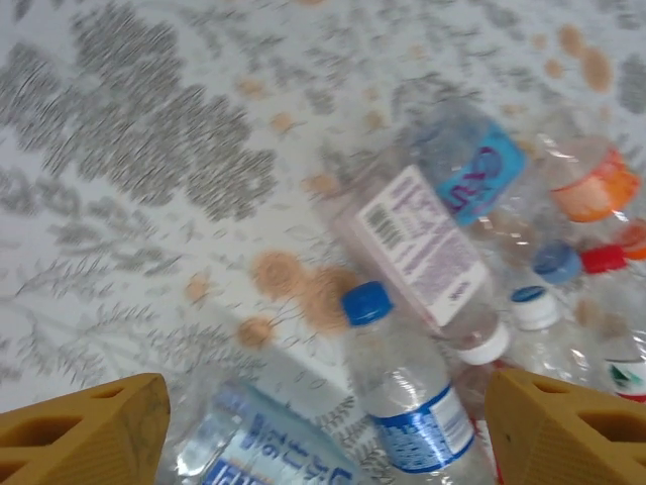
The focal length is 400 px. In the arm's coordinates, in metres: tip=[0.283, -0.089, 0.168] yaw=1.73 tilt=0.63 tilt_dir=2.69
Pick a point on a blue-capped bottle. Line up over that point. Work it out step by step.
Blue-capped bottle: pixel (404, 394)
Going straight down, the gripper lands at: (225, 316)
Offset right in the image ~ 0.097 m
Offset up in the image ~ -0.047 m
Image right, in the arm's axes = (cos(yaw), sin(yaw)) = (cos(1.73), sin(1.73)) = (-0.159, 0.987)
Image up, in the arm's axes = (-sin(yaw), cos(yaw)) = (-0.987, -0.159)
Move = offset right * image right + offset up * image up = 0.097 * (-0.159, 0.987) + (-0.047) * (-0.987, -0.159) = (0.031, 0.103) m
Target = tip + move = (0.283, -0.089) + (0.031, 0.103) = (0.314, 0.014) m
Distance to move = sqrt(0.031**2 + 0.103**2) = 0.108 m
Lined up before the move (within 0.02 m)? 0.108 >= 0.02, so no
